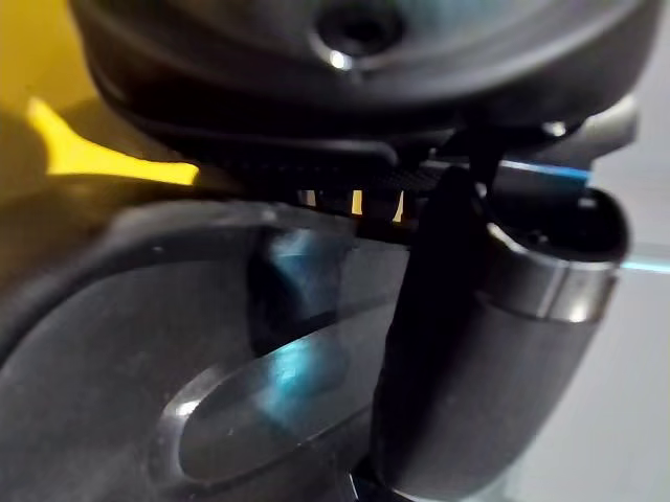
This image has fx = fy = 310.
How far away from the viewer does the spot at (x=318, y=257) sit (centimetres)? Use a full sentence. Seen from the camera, the spot at (x=318, y=257) lies at a depth of 8.7 cm.
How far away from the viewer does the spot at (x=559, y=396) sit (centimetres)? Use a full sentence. Seen from the camera, the spot at (x=559, y=396) lies at a depth of 7.3 cm.
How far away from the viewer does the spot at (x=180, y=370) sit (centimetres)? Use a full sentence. Seen from the camera, the spot at (x=180, y=370) lies at a depth of 10.7 cm.
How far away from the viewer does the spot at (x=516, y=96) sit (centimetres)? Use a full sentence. Seen from the camera, the spot at (x=516, y=96) lies at a depth of 5.3 cm.
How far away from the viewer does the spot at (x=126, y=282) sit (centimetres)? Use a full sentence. Seen from the camera, the spot at (x=126, y=282) lies at a depth of 8.1 cm.
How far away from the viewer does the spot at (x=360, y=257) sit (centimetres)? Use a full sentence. Seen from the camera, the spot at (x=360, y=257) lies at a depth of 9.7 cm.
